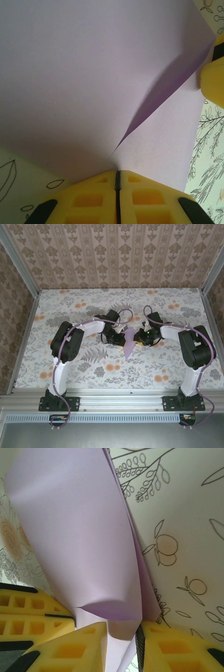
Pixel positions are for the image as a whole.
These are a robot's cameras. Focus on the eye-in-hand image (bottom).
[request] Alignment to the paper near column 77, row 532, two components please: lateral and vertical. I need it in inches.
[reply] 1.0 left, 1.7 up
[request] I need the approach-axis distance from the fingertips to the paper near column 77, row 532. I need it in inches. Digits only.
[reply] 1.2
